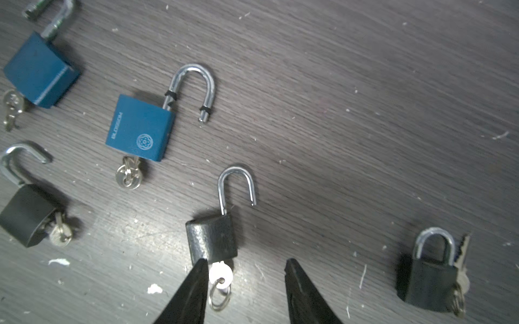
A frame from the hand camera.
### Does the blue padlock located at (39,70) lie on the left-hand or right-hand side of the gripper?
left

### Looking at the wrist camera feed, what's the up/down separation between the blue padlock located at (39,70) and the gripper's pointing line? A rough figure will do.
9 centimetres up

### Can you confirm the jaws are lined up with the small black padlock located at (211,241) to within 1 centimetre?
nope

### Along the approach direction, how far must the gripper still advance to reach the blue padlock located at (39,70)? A rough figure will do.
approximately 8 centimetres

